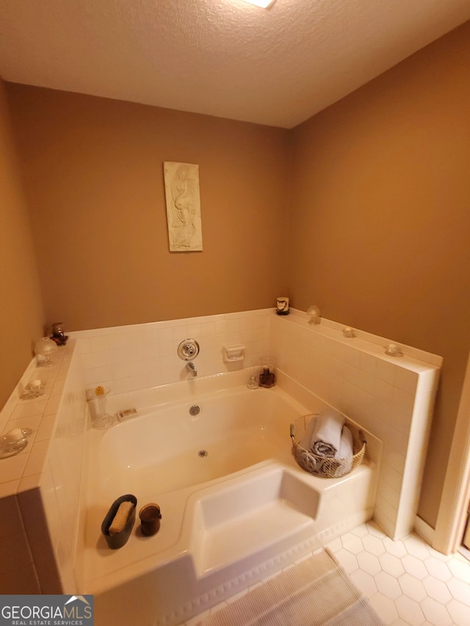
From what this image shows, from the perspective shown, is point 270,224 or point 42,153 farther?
point 270,224

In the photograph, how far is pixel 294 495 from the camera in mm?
1406

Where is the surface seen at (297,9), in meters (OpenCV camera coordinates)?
(0.23, -1.15, 1.01)

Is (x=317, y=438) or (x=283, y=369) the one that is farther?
(x=283, y=369)

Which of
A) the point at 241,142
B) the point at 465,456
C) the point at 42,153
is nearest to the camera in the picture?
the point at 465,456

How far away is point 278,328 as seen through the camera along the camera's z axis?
2215mm

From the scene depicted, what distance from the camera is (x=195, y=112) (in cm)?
179

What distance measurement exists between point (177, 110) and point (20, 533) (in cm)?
216

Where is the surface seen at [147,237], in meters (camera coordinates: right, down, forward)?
(-0.59, -0.51, 1.82)

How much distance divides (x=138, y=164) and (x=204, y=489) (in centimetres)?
191

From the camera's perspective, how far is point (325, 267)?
189 centimetres

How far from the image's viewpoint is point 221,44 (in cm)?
118

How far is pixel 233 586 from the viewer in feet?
3.83

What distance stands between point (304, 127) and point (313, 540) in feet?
8.42

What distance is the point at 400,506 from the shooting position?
135 centimetres

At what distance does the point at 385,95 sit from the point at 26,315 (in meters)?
2.10

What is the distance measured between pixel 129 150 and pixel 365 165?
55.9 inches

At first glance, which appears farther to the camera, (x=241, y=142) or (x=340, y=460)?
(x=241, y=142)

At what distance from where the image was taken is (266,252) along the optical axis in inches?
87.4

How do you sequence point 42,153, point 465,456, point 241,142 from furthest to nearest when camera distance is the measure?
1. point 241,142
2. point 42,153
3. point 465,456

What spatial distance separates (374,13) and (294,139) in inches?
41.9

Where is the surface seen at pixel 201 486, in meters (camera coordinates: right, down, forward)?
(-0.16, 0.85, 1.32)

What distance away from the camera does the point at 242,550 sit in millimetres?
1176
